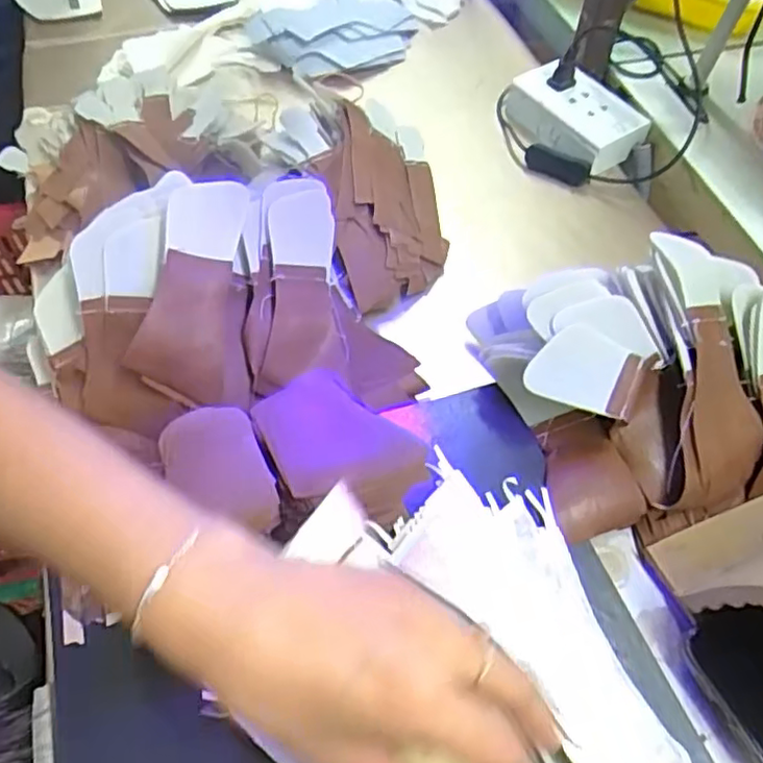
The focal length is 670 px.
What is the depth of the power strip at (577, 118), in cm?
64.7
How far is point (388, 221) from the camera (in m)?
0.526
